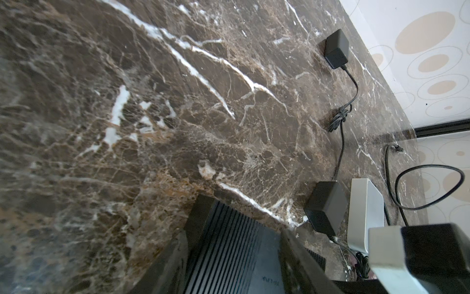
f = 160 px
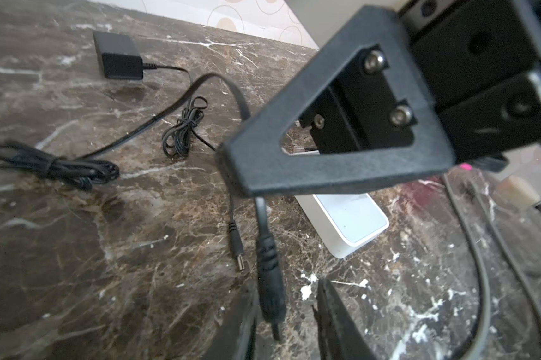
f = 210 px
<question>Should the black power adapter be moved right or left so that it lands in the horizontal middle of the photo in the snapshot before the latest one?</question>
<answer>Left</answer>
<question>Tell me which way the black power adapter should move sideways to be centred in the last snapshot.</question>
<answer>Right</answer>
